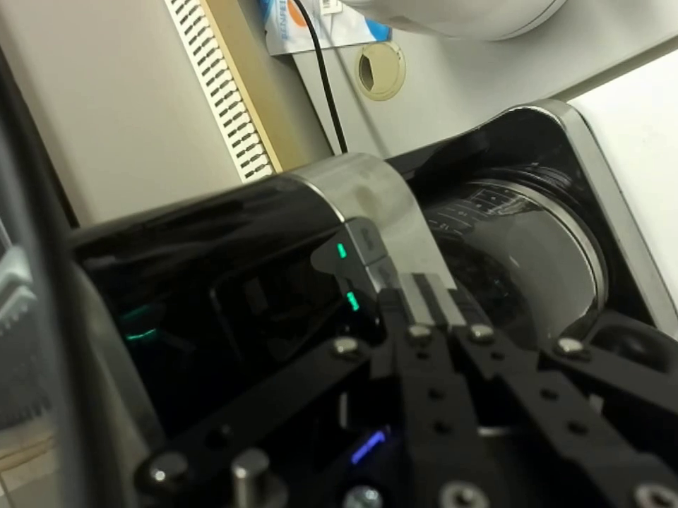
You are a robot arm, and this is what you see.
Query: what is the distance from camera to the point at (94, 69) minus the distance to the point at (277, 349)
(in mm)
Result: about 405mm
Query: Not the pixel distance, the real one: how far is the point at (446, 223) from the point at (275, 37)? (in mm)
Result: about 520mm
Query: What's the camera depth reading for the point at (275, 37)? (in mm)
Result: about 702mm
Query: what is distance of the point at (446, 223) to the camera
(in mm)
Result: about 288mm
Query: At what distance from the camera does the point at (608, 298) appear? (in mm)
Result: about 327mm
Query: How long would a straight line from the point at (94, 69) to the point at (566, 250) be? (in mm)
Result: about 503mm
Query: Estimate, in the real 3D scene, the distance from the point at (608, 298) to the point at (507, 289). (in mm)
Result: about 97mm
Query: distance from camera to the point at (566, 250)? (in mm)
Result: about 306mm
